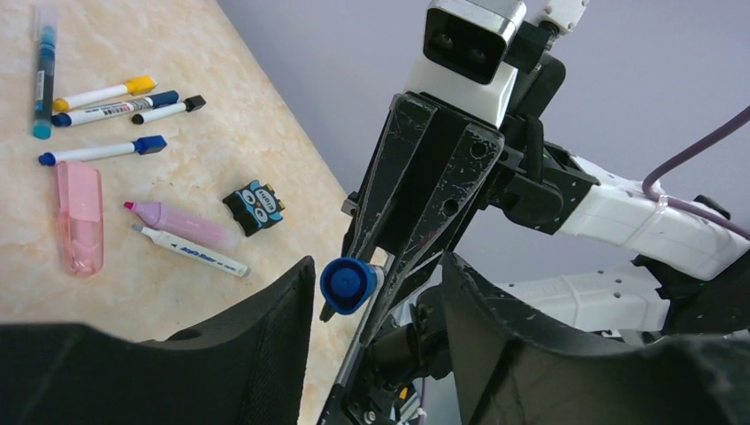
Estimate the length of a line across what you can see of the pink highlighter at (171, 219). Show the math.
True size ≈ 10.2 cm
Edge pixels: (124, 203), (237, 243)
Size in pixels = √((237 - 124)² + (243 - 203)²) = 120 px
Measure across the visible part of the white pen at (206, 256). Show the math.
True size ≈ 11.0 cm
Edge pixels: (131, 226), (249, 273)
Size in pixels = √((249 - 131)² + (273 - 226)²) = 127 px
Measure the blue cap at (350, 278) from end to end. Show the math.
True size ≈ 1.6 cm
Edge pixels: (328, 301), (366, 263)
Size in pixels = √((366 - 328)² + (301 - 263)²) = 54 px
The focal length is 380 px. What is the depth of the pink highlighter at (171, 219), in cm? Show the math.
Depth = focal length · true size / size in pixels = 380 · 10.2 / 120 = 32.3 cm
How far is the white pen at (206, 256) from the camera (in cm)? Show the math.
Depth = focal length · true size / size in pixels = 380 · 11.0 / 127 = 32.9 cm
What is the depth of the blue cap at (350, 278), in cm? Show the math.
Depth = focal length · true size / size in pixels = 380 · 1.6 / 54 = 11.3 cm
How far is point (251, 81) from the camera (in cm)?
59.2
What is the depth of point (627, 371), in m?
0.040
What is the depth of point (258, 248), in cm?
41.3
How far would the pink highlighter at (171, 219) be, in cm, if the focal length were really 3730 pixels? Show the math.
Depth = focal length · true size / size in pixels = 3730 · 10.2 / 120 = 317.1 cm
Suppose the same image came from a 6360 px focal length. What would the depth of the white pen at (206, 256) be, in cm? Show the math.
Depth = focal length · true size / size in pixels = 6360 · 11.0 / 127 = 550.9 cm
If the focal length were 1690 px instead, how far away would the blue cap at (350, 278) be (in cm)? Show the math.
Depth = focal length · true size / size in pixels = 1690 · 1.6 / 54 = 50.1 cm
